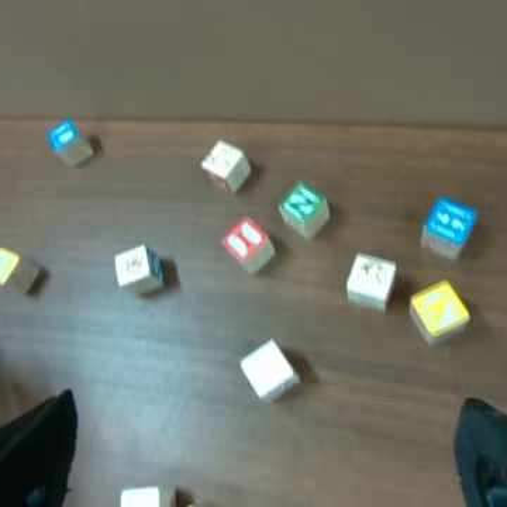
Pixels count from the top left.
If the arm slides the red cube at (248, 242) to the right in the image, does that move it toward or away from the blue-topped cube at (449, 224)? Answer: Toward.
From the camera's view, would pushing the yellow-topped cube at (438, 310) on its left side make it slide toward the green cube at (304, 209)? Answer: No.
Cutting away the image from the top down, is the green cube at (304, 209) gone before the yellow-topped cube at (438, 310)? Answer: Yes.
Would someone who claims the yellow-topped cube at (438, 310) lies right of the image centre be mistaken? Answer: No.
